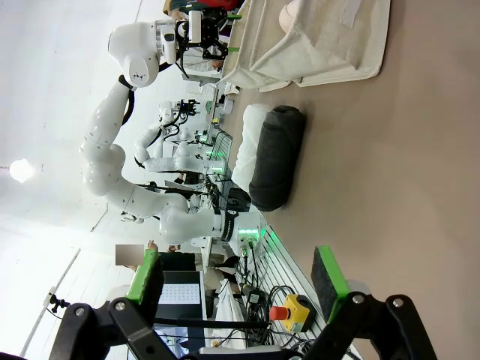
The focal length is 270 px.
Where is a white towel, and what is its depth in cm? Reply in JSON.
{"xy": [247, 145], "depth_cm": 66.4}
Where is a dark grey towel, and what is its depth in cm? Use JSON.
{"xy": [277, 153], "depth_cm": 50.5}
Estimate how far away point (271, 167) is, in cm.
51.3
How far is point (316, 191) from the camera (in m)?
0.445
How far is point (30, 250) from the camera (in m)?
2.950
